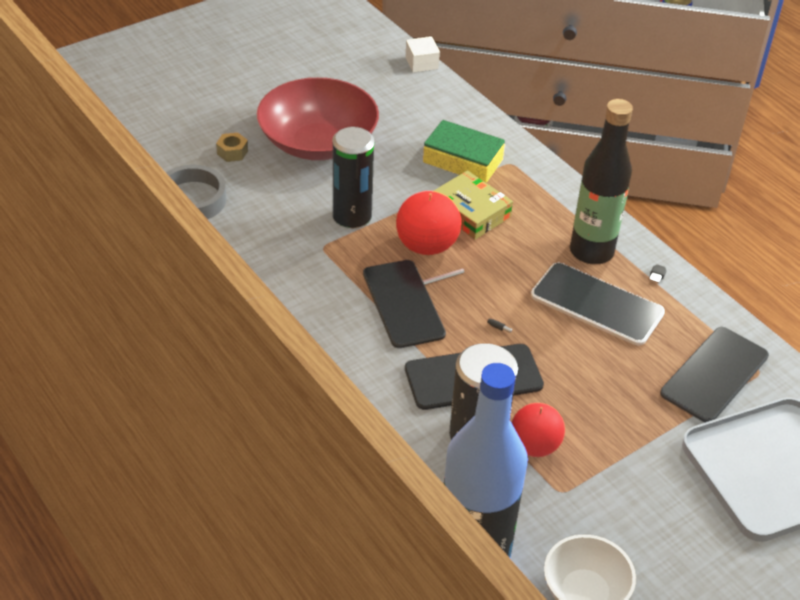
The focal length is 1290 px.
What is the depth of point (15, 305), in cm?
164.9
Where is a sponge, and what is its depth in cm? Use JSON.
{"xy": [463, 150], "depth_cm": 177.6}
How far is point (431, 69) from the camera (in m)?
1.971
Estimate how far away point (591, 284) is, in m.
1.636
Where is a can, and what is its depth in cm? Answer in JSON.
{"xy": [352, 177], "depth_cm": 163.9}
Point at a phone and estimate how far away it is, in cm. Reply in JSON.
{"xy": [598, 303], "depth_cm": 161.3}
